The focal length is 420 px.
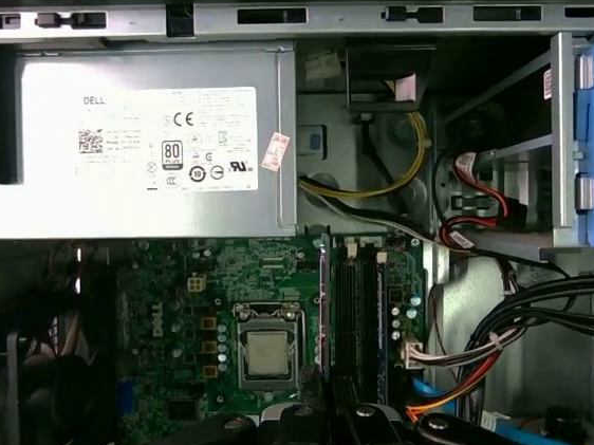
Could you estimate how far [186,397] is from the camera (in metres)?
0.32

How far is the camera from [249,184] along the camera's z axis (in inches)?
6.81

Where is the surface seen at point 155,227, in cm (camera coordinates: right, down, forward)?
(-5.9, 0.2, 17.5)

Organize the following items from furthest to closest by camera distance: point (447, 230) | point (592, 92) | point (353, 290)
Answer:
point (353, 290)
point (447, 230)
point (592, 92)

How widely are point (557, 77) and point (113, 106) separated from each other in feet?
0.59

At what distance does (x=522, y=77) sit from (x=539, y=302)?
0.14m

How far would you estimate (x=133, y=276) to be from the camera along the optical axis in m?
0.32

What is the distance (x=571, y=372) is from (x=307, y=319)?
8.68 inches

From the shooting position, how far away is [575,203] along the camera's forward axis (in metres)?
0.17

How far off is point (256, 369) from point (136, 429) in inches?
4.15

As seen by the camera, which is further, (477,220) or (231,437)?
(477,220)

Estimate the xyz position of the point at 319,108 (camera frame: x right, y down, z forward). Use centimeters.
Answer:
(1.8, -8.8, 32.2)

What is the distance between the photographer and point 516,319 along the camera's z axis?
262 millimetres

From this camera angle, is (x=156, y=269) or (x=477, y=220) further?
(x=156, y=269)

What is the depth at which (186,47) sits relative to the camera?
17.0 centimetres

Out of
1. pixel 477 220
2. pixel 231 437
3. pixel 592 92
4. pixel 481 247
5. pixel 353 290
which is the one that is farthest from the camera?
pixel 353 290

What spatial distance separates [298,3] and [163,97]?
6.6 centimetres

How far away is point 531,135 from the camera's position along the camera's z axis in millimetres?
197

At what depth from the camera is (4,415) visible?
0.18 meters

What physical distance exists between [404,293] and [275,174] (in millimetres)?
182

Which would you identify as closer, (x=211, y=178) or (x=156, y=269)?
(x=211, y=178)

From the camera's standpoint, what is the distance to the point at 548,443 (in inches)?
10.85

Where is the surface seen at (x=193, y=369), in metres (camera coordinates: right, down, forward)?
(-0.078, 0.112, 0.319)
